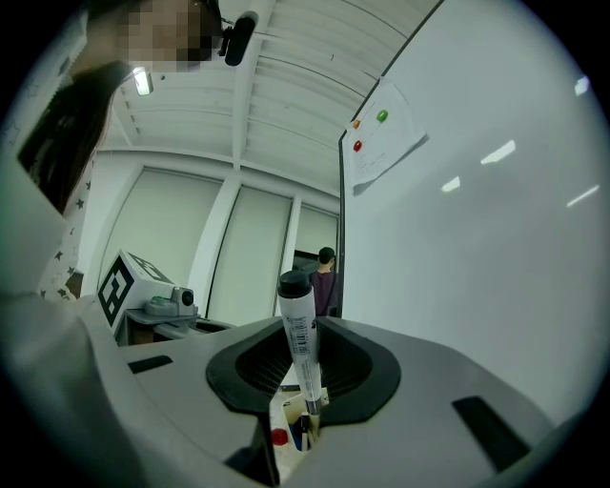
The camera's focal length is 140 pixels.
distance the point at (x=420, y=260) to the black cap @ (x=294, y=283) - 0.15 metres
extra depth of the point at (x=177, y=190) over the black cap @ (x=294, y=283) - 1.33 metres
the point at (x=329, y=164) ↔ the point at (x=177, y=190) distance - 1.94 metres
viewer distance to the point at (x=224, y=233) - 1.52 metres
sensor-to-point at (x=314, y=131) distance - 1.28 metres
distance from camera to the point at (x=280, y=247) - 1.71 metres
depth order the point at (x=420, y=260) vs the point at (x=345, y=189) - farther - the point at (x=345, y=189)
